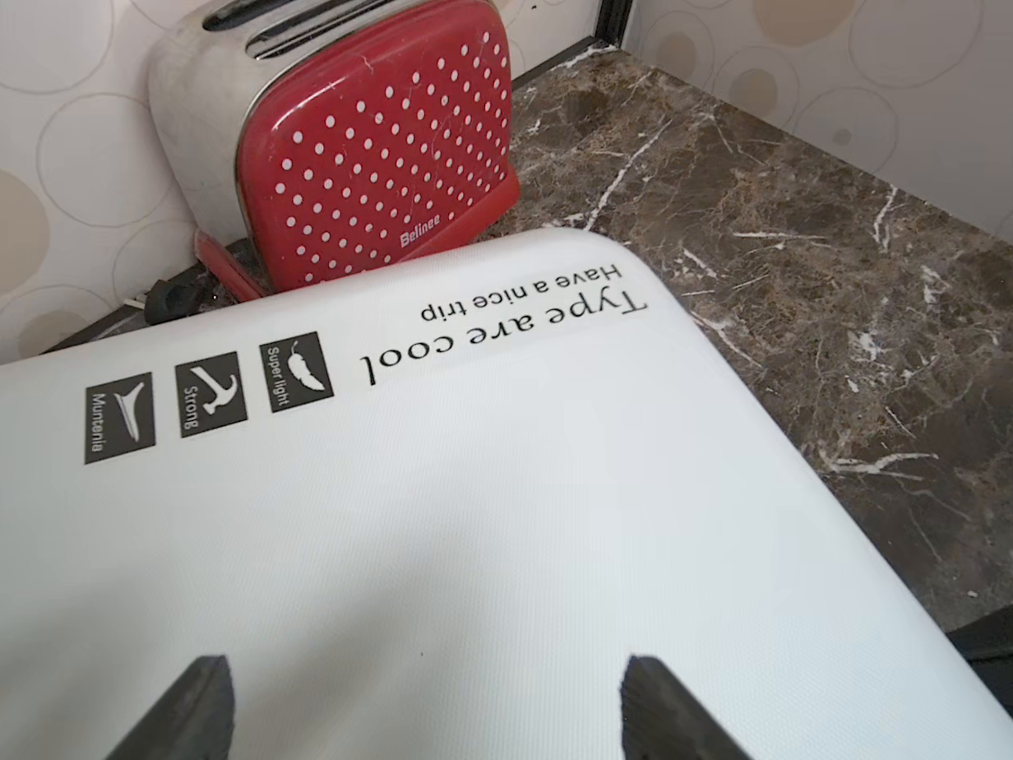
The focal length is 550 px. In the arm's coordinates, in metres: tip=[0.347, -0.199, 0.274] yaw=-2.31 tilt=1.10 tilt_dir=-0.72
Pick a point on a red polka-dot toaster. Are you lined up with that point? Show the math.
Red polka-dot toaster: at (326, 89)
Where the gripper would land if lowered vertically: (434, 721)
Error right in the picture: about -0.065 m
Error up in the picture: about 0.319 m
Picture right, in the arm's axes = (cos(yaw), sin(yaw)) = (cos(-2.31), sin(-2.31)) = (-0.674, -0.739)
Picture up, in the arm's axes = (-sin(yaw), cos(yaw)) = (0.739, -0.674)
Move = error right * picture right + error up * picture up = -0.065 * (-0.674, -0.739) + 0.319 * (0.739, -0.674) = (0.280, -0.167) m
Target = tip + move = (0.347, -0.199) + (0.280, -0.167) = (0.627, -0.366) m
Length of the move = sqrt(0.280^2 + (-0.167)^2) = 0.326 m
Lined up (within 0.02 m)? 0.326 >= 0.02, so no
